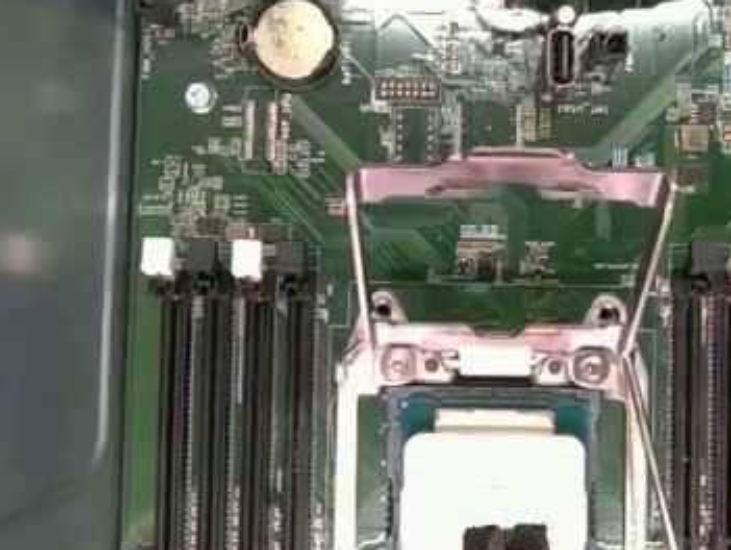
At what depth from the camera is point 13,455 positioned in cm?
16.9

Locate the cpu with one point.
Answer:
[490,482]

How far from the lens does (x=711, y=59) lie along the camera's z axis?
19.8 centimetres

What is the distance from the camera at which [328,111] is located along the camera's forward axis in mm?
208

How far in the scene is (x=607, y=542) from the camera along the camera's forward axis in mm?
201

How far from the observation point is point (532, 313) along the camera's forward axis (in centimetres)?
20.3

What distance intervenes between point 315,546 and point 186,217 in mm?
87

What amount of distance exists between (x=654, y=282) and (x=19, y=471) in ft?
0.478

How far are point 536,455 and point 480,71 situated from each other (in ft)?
0.311

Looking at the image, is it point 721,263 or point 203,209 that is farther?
point 203,209

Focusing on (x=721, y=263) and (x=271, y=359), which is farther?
(x=271, y=359)

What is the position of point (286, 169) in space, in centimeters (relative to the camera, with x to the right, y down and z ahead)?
(-1.9, -2.7, 20.9)

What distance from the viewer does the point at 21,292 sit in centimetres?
16.9

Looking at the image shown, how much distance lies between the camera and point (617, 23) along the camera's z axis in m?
0.200

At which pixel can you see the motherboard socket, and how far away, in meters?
(396, 442), 0.202 meters

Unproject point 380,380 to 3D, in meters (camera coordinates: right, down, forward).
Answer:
(0.004, 0.025, 0.202)

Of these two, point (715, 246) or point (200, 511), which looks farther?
point (200, 511)

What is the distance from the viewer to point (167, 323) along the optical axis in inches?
8.17

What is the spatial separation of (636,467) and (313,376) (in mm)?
82
